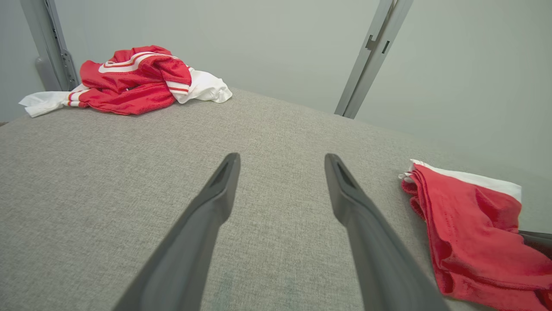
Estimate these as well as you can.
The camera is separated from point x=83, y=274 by 136 millimeters.
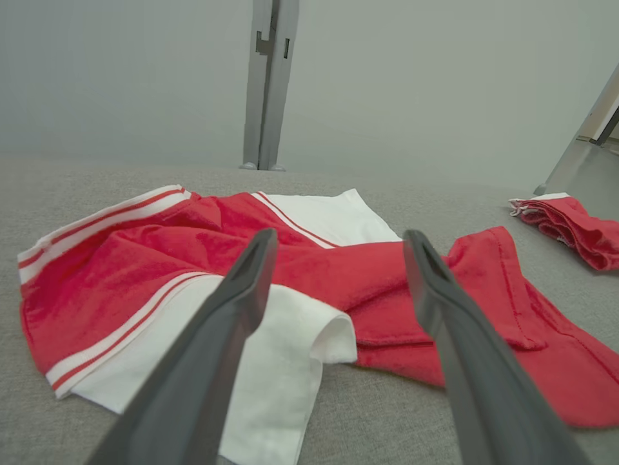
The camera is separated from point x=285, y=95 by 644 millimeters.
